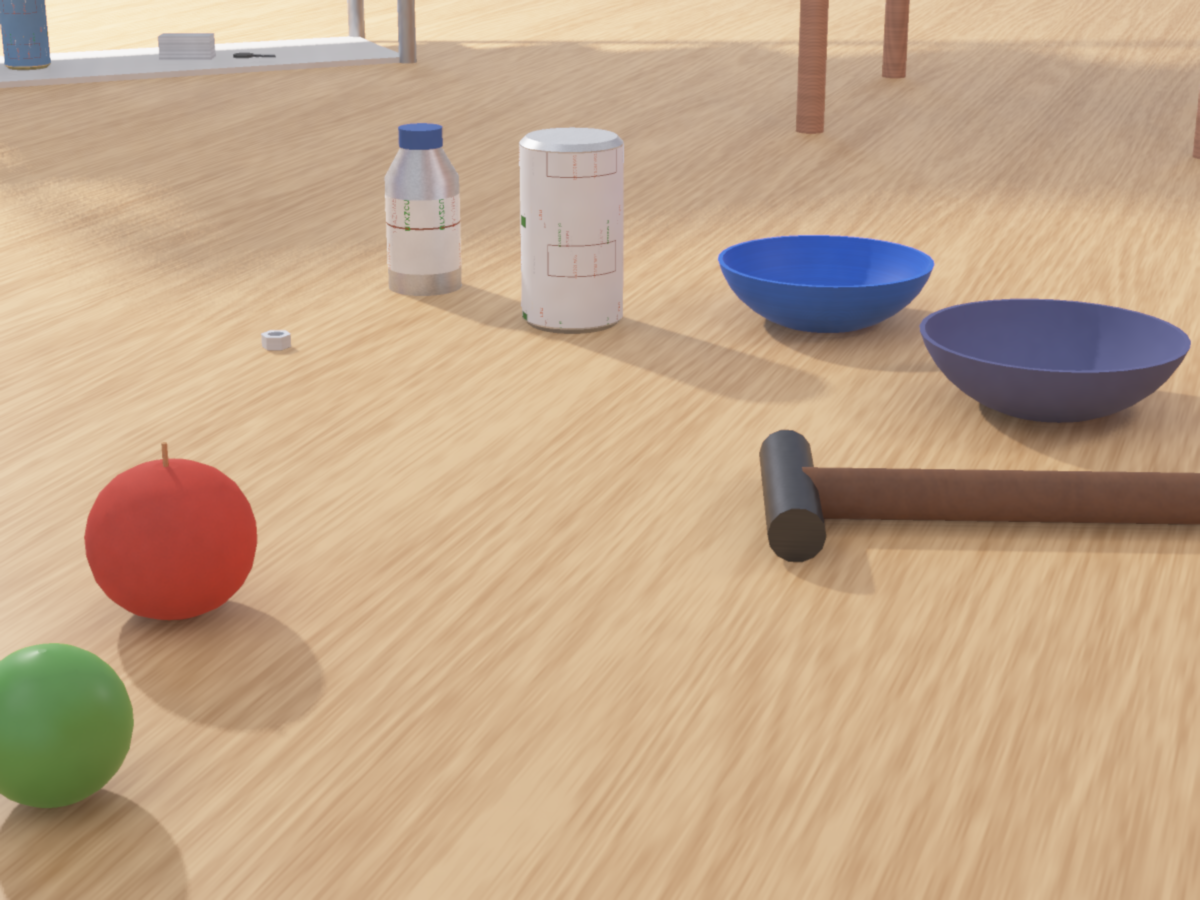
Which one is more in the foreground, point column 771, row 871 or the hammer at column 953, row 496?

point column 771, row 871

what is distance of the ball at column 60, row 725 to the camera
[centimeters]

64.6

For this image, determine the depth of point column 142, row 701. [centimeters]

75.1

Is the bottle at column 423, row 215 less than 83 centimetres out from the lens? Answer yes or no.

no

